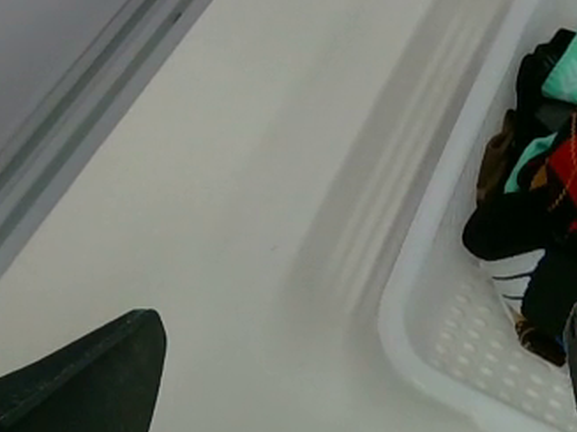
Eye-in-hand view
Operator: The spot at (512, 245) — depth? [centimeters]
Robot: About 39.8cm.
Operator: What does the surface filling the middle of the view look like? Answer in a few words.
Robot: A plain, pale, smooth surface
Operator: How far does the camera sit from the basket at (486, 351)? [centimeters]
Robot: About 42.3cm.
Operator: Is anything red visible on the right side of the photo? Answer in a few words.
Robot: Yes, there is something red.
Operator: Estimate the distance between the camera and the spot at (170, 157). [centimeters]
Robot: About 47.1cm.
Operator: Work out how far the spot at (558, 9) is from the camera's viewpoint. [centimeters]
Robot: About 47.9cm.
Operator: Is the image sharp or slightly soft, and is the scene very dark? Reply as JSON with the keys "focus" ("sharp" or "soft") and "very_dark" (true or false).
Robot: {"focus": "soft", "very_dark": false}
